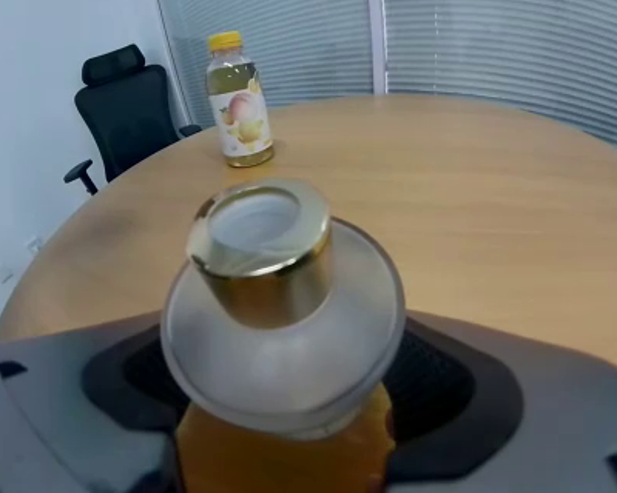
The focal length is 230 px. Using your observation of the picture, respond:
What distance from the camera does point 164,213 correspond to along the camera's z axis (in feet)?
0.79

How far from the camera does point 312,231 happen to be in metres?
0.07

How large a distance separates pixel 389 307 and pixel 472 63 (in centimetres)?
75.3

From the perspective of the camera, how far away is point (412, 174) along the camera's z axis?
0.24 meters

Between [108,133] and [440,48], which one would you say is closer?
[440,48]

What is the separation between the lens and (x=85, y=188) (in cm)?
96.1

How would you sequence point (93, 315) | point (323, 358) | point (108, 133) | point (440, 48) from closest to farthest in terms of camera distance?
point (323, 358) < point (93, 315) < point (440, 48) < point (108, 133)

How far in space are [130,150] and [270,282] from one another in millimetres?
1397

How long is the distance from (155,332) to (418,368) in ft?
0.34

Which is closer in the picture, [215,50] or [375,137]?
[215,50]

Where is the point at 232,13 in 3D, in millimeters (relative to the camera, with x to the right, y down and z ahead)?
(-295, -909, 599)

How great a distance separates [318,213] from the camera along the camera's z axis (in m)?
0.07

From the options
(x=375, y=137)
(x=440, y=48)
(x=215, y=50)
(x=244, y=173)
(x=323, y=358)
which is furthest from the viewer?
(x=440, y=48)

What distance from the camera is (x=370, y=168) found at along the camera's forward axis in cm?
26.5

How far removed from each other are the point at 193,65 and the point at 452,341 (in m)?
1.36

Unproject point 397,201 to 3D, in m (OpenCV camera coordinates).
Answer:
(0.086, -0.041, 0.215)

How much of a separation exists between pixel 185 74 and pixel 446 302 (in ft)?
4.66

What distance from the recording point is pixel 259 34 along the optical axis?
63.5 centimetres

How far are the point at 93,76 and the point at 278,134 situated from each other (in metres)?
1.24

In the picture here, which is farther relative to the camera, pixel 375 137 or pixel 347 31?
pixel 347 31

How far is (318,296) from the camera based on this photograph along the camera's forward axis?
0.261ft

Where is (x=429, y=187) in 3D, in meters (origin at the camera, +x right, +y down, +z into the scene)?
(0.127, -0.057, 0.225)

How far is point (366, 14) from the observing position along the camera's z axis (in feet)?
1.54
